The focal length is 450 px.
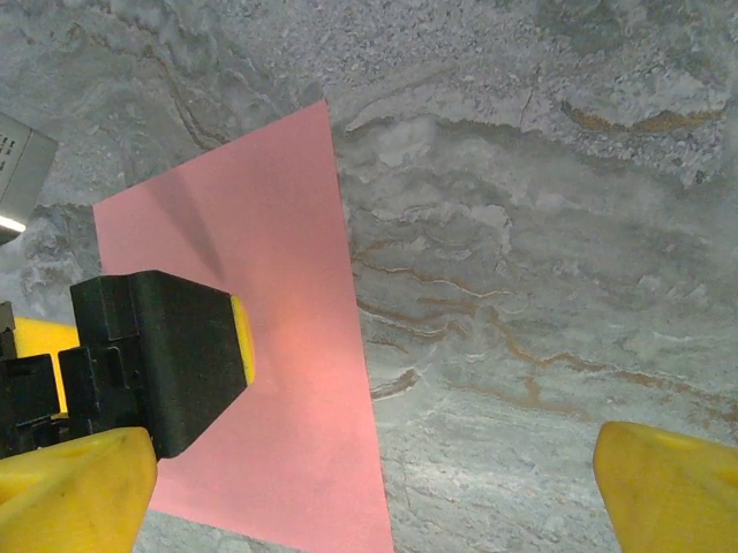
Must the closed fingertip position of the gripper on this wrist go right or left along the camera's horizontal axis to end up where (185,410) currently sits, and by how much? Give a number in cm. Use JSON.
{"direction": "left", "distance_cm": 5.9}

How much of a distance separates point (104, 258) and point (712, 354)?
314 millimetres

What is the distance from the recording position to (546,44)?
0.14 metres

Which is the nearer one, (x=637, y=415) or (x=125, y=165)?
(x=637, y=415)

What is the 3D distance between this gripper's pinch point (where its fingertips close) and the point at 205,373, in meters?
0.08

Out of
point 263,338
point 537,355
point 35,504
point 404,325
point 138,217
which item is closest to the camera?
point 35,504

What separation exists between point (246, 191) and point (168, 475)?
178mm

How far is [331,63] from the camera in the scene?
181mm

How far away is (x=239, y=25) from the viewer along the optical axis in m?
0.21

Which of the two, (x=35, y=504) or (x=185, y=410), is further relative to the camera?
(x=185, y=410)

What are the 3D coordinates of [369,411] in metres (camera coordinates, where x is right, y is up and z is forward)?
(0.000, -0.055, 0.183)

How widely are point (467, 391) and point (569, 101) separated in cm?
10.0

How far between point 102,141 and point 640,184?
0.29 meters

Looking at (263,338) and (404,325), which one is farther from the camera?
(263,338)

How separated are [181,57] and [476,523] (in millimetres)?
255

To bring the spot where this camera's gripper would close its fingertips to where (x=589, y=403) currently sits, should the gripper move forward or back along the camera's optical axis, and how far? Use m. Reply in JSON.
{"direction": "forward", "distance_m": 0.044}

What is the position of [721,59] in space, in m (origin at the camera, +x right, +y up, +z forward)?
(0.090, 0.056, 0.115)

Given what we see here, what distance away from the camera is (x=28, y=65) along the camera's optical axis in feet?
1.07

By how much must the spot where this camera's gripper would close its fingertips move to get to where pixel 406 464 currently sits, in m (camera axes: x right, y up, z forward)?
(0.013, -0.038, 0.082)

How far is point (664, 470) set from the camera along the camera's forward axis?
0.241ft

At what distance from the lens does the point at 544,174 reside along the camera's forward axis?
14.0cm

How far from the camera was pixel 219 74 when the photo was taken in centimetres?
21.7

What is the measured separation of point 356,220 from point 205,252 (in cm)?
9.6

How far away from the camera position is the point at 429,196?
0.531 feet

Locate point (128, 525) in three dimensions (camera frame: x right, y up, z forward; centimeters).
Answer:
(-4.6, -4.8, 8.6)

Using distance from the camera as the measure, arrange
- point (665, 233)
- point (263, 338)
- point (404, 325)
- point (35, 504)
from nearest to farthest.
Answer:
point (35, 504) → point (665, 233) → point (404, 325) → point (263, 338)

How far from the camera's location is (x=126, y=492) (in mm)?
85
